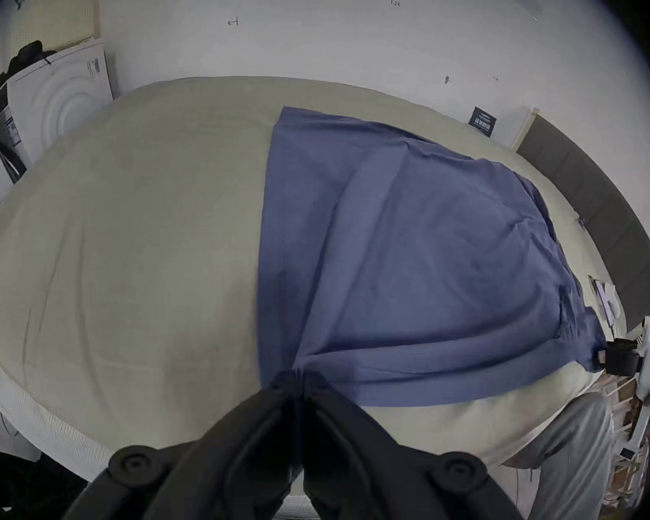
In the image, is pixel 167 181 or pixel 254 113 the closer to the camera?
pixel 167 181

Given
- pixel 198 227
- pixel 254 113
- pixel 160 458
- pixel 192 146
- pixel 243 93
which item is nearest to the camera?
pixel 160 458

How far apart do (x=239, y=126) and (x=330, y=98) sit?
35.7cm

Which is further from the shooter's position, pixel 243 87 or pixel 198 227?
pixel 243 87

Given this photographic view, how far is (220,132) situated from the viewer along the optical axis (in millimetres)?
313

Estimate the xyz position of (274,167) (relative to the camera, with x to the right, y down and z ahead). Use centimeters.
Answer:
(-6.0, -11.7, 26.6)

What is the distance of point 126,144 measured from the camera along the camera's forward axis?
0.901ft

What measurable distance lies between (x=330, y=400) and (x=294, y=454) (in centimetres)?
3.6

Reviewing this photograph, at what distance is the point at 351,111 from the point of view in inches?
19.02

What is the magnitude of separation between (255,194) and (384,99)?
801 millimetres

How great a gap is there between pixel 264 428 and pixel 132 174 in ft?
1.122

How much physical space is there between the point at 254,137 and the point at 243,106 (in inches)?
7.36

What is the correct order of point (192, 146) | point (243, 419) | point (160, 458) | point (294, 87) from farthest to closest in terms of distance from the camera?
point (294, 87) > point (192, 146) > point (243, 419) > point (160, 458)

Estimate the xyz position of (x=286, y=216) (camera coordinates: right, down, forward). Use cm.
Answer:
(-3.7, -4.3, 22.0)

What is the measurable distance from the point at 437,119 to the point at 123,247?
991 mm

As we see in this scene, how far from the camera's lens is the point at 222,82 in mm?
617

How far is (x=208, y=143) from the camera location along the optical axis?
287 mm

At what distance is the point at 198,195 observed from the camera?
0.220 m

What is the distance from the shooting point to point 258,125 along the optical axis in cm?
34.2

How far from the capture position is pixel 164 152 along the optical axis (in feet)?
0.864

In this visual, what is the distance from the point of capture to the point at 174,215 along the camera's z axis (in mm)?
199

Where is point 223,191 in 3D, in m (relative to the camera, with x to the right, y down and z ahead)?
(-0.110, -0.078, 0.230)
